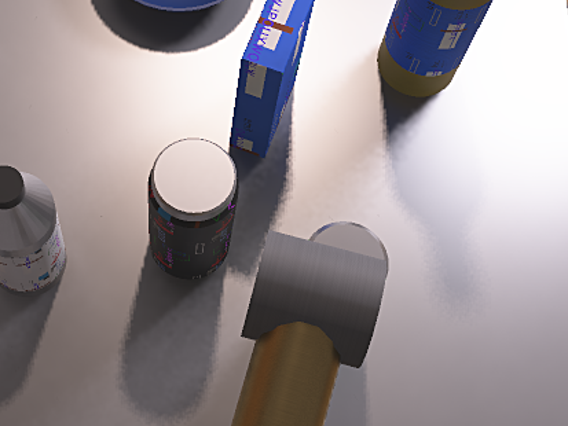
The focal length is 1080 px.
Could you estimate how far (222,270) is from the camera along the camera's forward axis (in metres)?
0.95

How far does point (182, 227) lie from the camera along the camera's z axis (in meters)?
0.82

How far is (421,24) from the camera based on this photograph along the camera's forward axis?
0.93 meters

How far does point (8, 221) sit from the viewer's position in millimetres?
795

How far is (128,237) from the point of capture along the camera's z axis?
950 mm

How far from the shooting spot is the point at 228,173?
2.691ft
